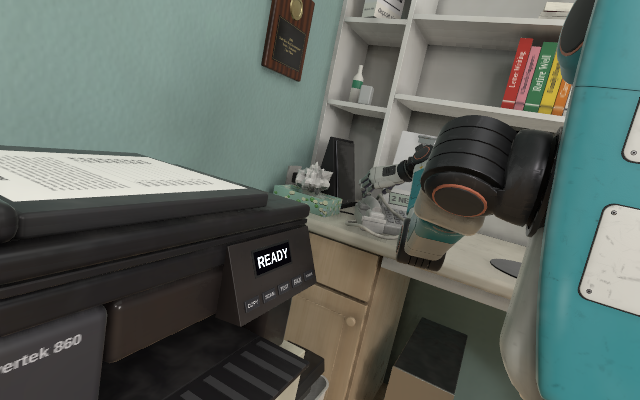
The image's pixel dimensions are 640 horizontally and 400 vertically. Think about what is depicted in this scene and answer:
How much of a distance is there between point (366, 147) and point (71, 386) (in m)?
1.461

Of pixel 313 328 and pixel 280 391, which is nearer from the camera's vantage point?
pixel 280 391

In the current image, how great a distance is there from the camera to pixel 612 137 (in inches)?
12.70

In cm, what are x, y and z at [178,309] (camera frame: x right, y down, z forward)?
(-15.0, 11.6, 38.4)

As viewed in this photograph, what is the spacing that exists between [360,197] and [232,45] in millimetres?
930

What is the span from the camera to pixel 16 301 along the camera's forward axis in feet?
0.810

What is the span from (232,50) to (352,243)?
2.009 feet

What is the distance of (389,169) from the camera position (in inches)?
41.80

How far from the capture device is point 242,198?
1.520 ft

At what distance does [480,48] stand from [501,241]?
2.461ft

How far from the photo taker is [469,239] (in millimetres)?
1290

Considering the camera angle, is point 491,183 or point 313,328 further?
point 313,328

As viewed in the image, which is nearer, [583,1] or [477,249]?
[583,1]

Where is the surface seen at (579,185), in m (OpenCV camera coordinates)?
(0.239, -0.013, 0.333)

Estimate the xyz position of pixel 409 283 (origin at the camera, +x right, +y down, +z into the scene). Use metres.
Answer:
(0.396, 0.369, 1.601)

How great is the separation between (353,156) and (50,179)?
1193 millimetres

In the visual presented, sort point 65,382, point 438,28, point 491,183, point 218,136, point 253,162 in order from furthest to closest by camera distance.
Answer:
point 438,28 > point 253,162 > point 218,136 > point 491,183 > point 65,382

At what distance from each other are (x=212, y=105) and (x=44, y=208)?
0.702 meters

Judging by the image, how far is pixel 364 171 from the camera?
165.4 centimetres

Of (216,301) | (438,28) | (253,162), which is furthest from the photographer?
(438,28)

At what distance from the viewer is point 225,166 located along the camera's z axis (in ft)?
3.369

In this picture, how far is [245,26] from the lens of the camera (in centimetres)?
95.4

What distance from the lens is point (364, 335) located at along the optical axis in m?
1.097
